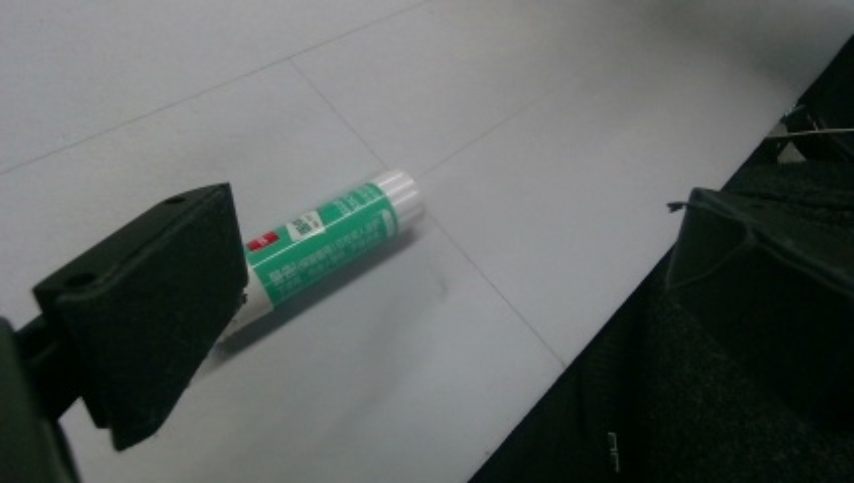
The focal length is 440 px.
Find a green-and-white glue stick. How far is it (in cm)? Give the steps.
Location: (315, 244)
Endpoints: (294, 222), (326, 275)
Apparent span = √((326 − 294)² + (275 − 222)²) = 62 px
Actual span ≈ 2.3 cm
Depth = focal length × actual span / apparent span = 440 × 2.3 / 62 = 16.3 cm
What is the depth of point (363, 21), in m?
0.244
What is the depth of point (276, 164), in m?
0.193
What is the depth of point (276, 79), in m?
0.213
